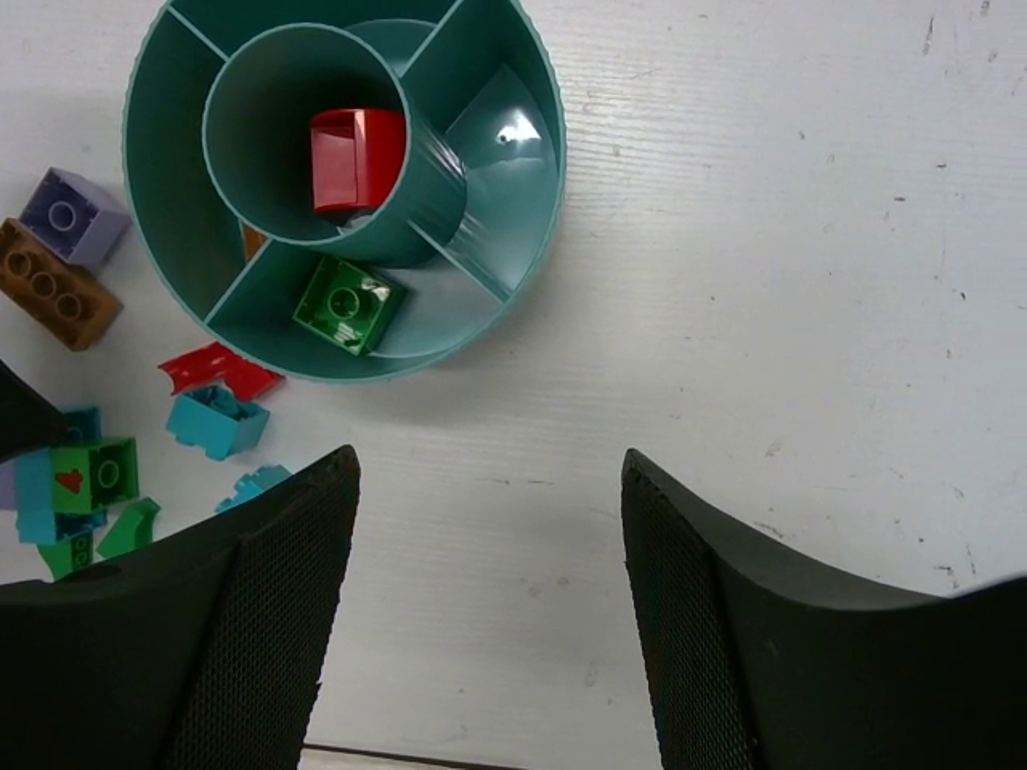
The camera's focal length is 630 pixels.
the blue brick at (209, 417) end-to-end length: 4.2cm
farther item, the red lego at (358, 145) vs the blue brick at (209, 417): the blue brick
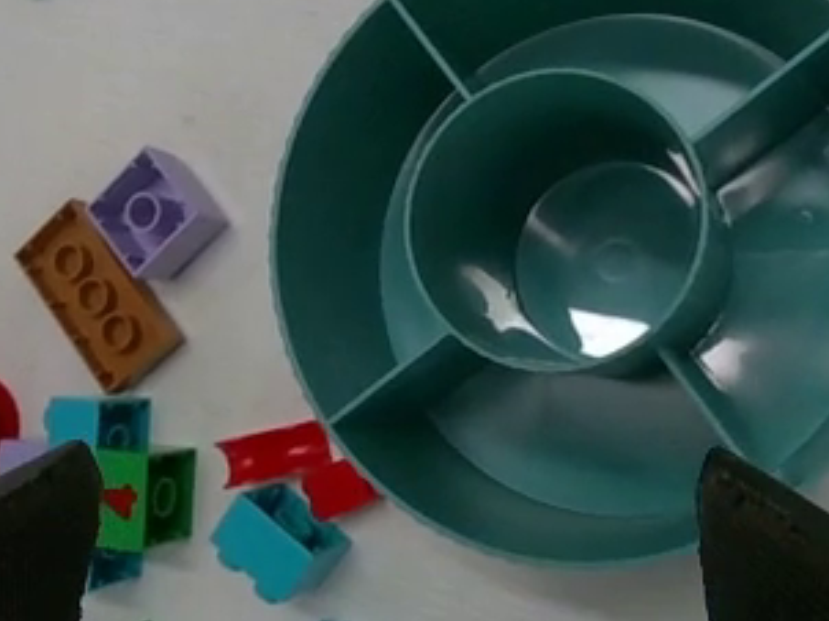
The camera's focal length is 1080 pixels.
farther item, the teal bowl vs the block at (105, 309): the block
